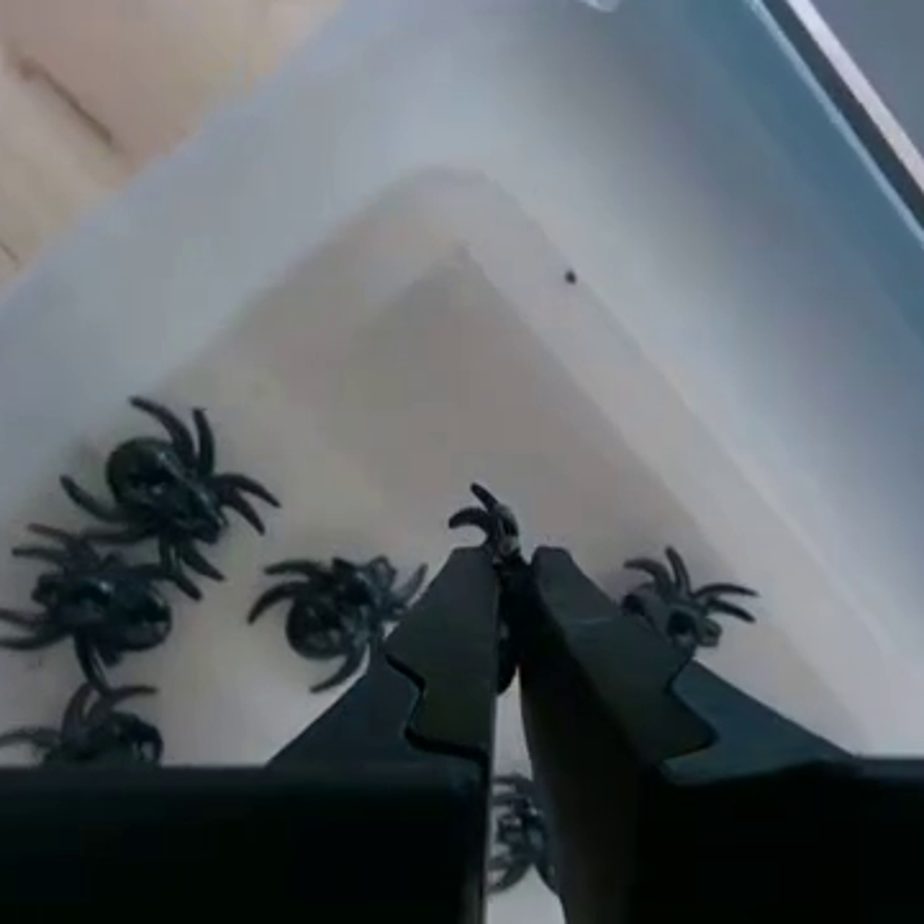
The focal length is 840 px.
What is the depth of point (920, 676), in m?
0.18
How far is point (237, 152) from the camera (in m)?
0.15
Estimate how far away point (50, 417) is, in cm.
14.6
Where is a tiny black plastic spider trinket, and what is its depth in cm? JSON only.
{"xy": [98, 599], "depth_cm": 14.4}
